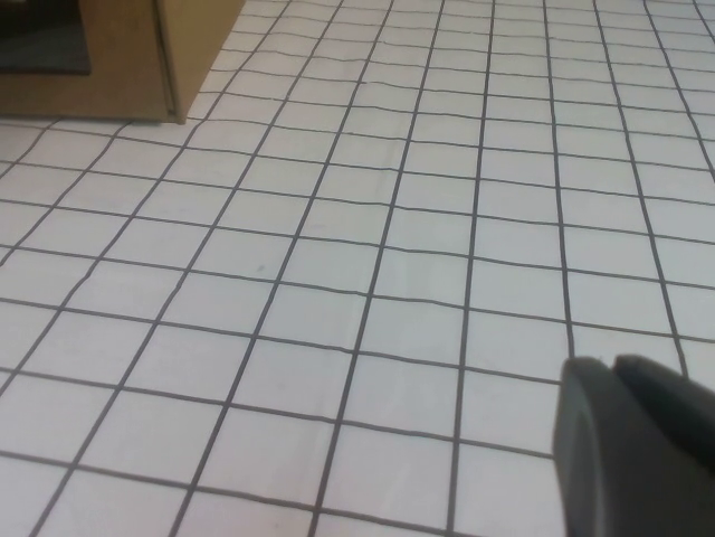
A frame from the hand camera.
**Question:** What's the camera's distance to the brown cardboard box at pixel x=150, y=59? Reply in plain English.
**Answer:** About 43.6 centimetres from the camera.

